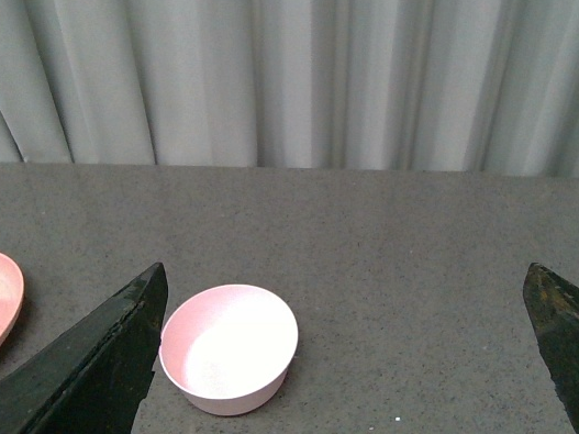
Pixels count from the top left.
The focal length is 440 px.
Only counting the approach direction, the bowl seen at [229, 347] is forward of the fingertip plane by 21.2 centimeters.
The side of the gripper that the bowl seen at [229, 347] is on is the left.
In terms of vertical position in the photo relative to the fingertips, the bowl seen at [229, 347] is further down.
